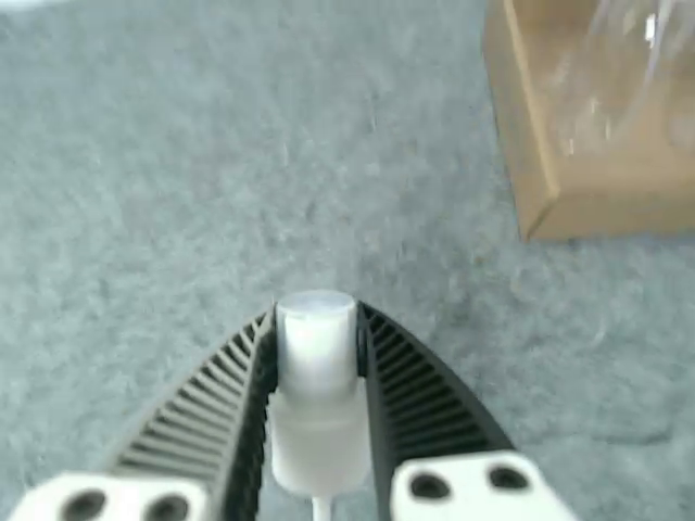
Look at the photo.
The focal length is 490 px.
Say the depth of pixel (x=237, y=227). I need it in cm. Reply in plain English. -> Pixel (x=237, y=227) has a depth from the camera of 29.0 centimeters.
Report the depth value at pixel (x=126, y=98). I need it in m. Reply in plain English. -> Pixel (x=126, y=98) has a depth from the camera of 0.332 meters.
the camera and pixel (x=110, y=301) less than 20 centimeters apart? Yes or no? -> no
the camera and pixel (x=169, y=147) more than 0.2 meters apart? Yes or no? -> yes
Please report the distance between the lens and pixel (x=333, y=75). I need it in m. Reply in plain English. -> From the lens, pixel (x=333, y=75) is about 0.322 meters away.
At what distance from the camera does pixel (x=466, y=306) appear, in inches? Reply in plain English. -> The depth of pixel (x=466, y=306) is 10.3 inches.
